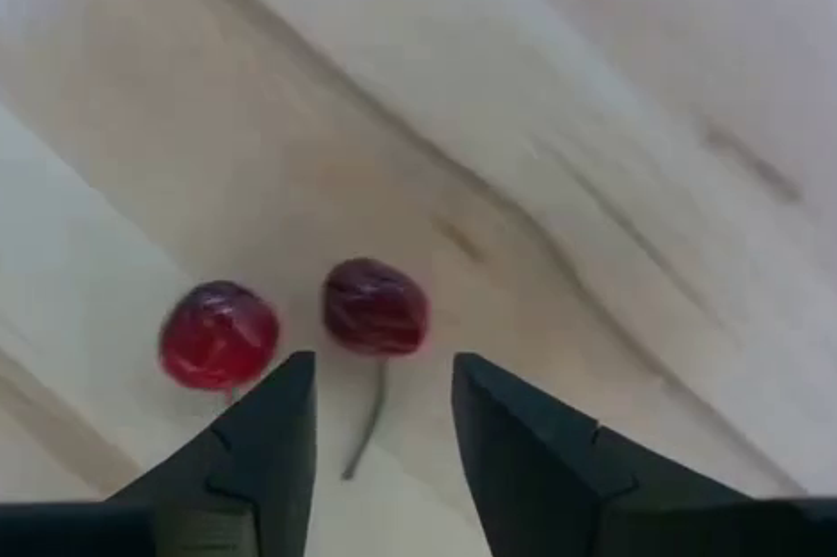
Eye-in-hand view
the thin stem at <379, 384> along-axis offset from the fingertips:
1.4 cm
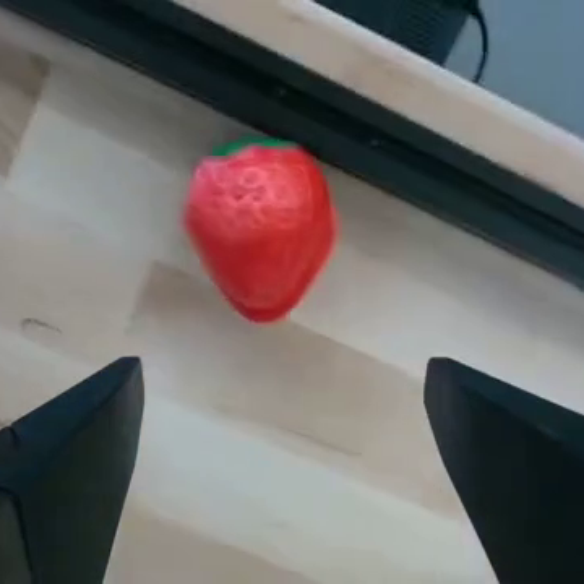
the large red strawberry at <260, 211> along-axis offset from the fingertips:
3.8 cm
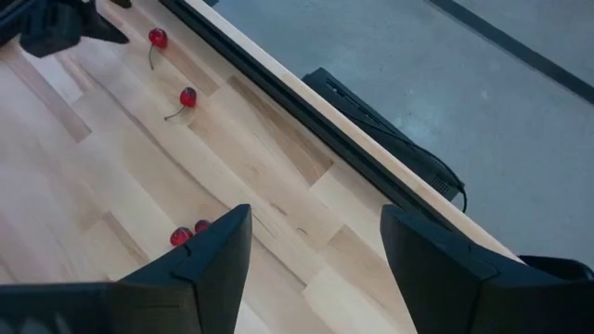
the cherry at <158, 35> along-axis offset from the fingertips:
32.9 cm
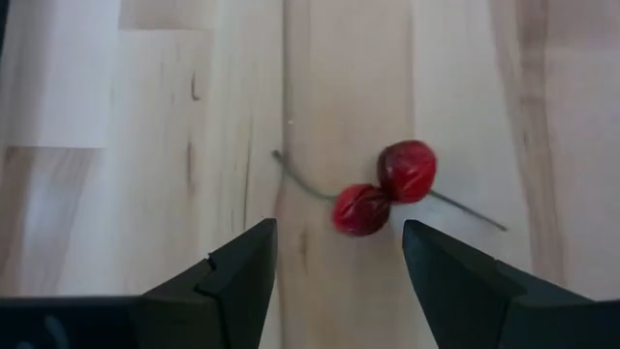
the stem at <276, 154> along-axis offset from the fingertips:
2.9 cm
